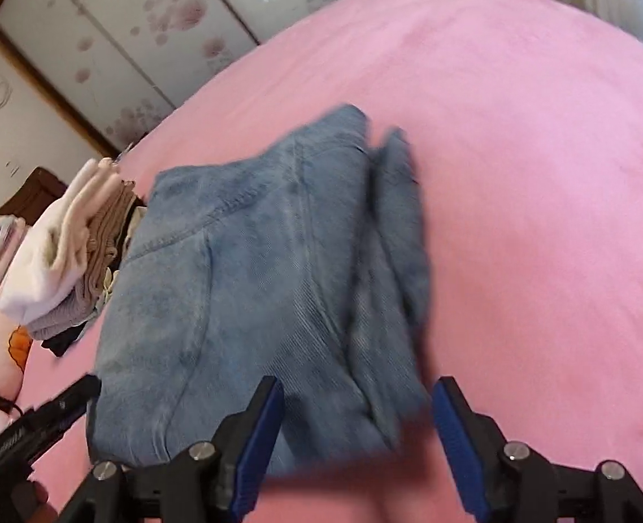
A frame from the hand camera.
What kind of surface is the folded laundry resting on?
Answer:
It is resting on a soft, pink fabric surface.
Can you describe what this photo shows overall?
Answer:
A folded blue denim garment lies in the middle of the view, with black gripper jaws that have blue inner pads at the bottom edge. To its left is a stack of folded clothes or fabrics, including white and brownish-grey pieces. Pale panels with a reddish floral pattern are visible in the background.
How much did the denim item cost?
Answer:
The photo can't tell that.
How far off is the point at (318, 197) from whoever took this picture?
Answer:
0.205 m
